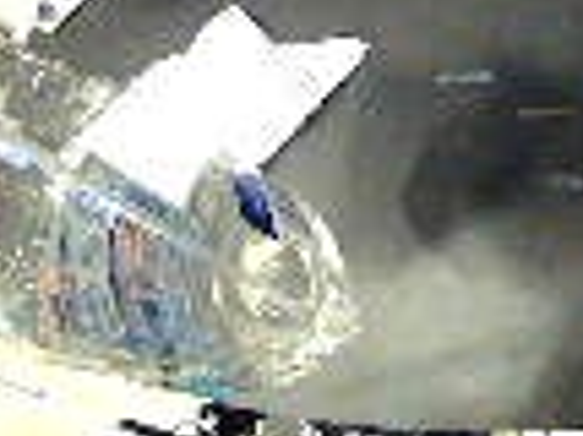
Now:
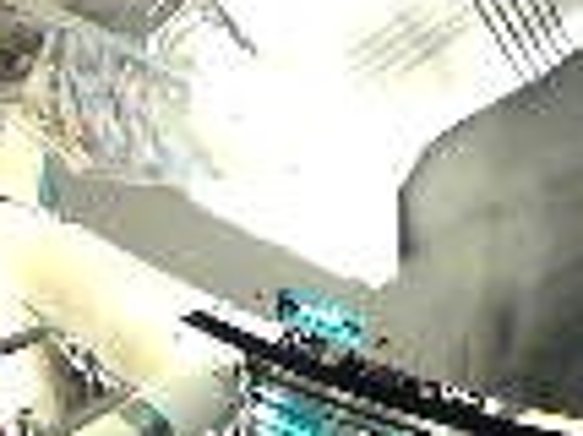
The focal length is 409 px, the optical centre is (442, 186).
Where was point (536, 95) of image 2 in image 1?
[323, 137]
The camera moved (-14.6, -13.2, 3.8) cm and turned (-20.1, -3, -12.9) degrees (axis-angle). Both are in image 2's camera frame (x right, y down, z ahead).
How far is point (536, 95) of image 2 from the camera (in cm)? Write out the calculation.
Same point in image 1: (323, 137)
Lens distortion: small
Without the rotation = (323, 137) rotated by (20.1, 3, 12.9) degrees = (365, -46)
Disparity in x = 365 − 536 = -171 px
Pixels from centre = 365 − 442 = -77 px
Depth = (focal length × move right − pixels from centre × move ahead) ÷ disparity = (409 × (-14.6) − (-77) × 3.8) ÷ (-171) = (-5971.4 − (-292.6)) ÷ (-171) = -5678.8 ÷ (-171) = 33.2 cm
